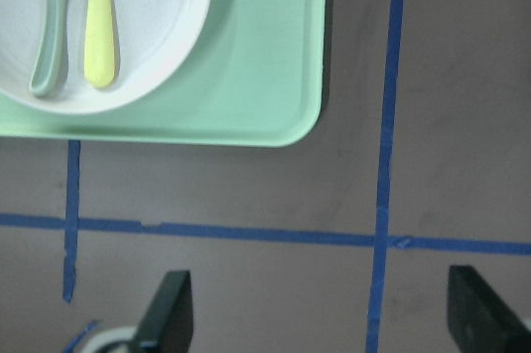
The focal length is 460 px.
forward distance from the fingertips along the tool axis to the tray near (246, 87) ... 200 mm.
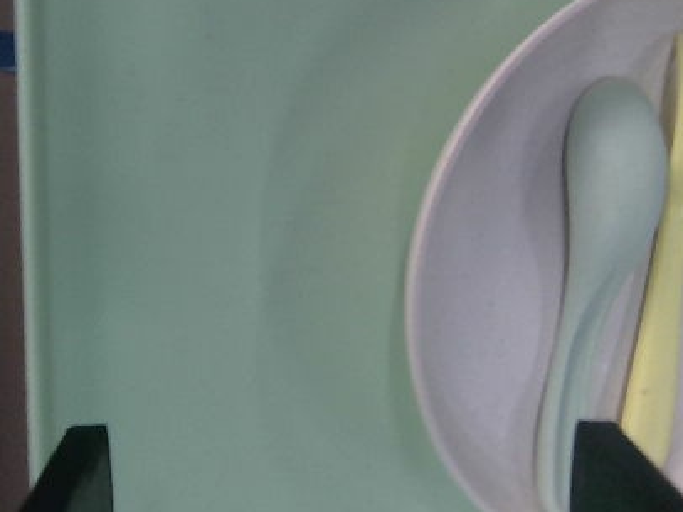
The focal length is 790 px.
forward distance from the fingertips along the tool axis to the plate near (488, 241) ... 100 mm.
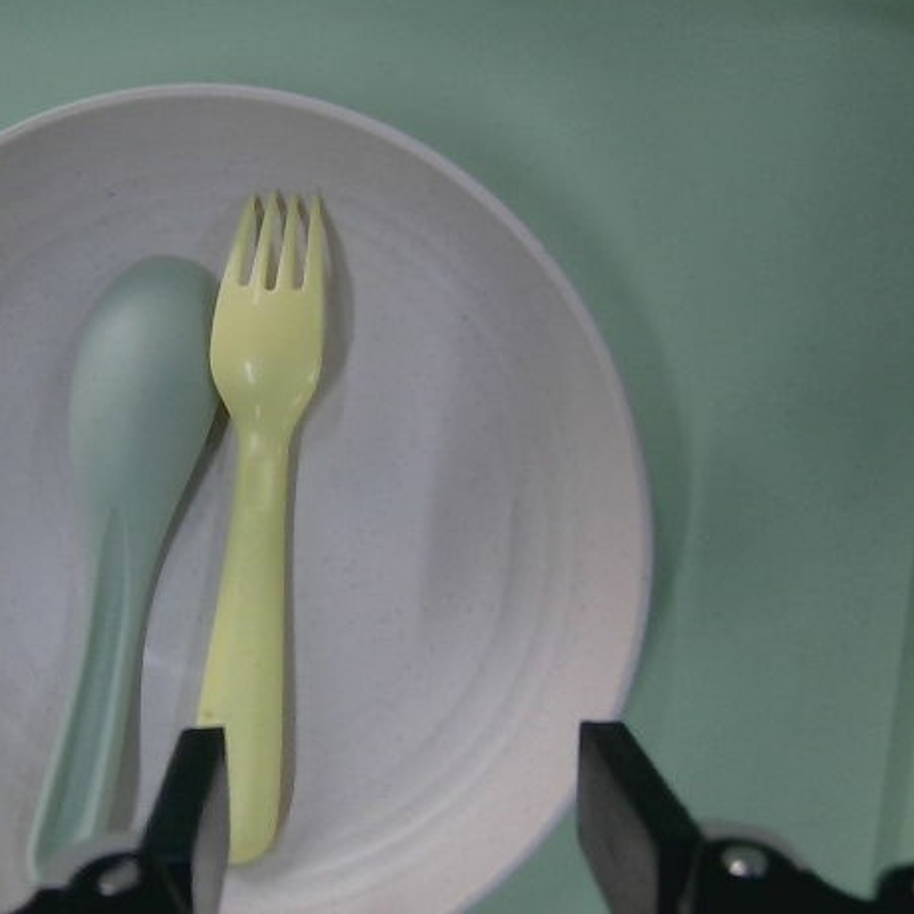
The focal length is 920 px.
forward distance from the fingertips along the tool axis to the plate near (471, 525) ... 60 mm.
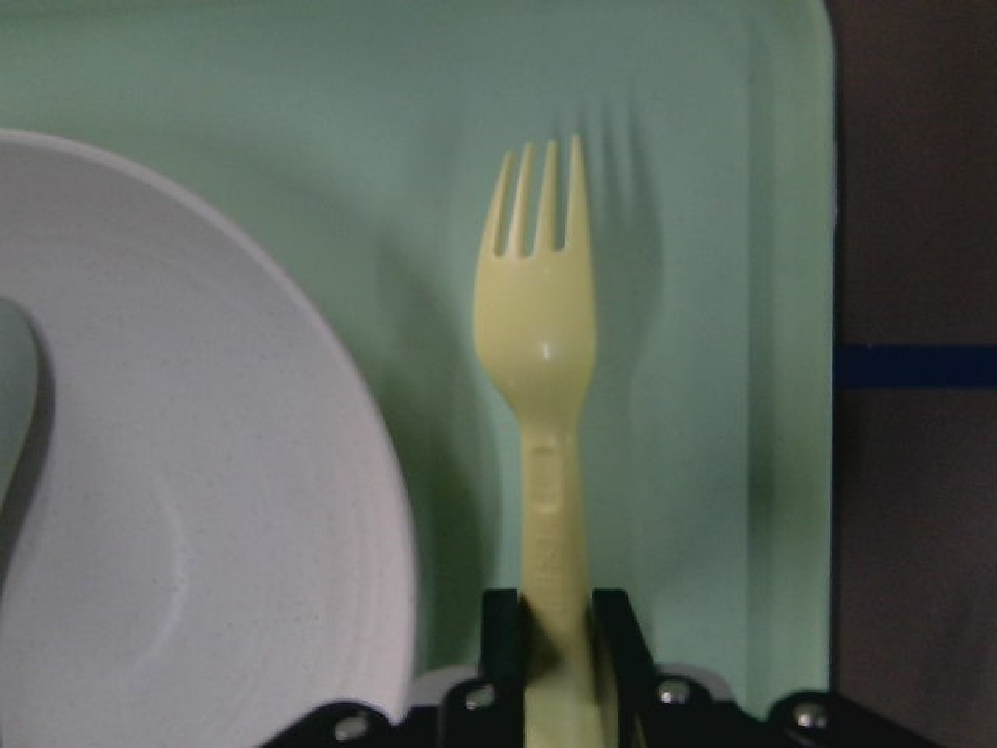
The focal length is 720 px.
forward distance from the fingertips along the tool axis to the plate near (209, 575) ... 13 mm.
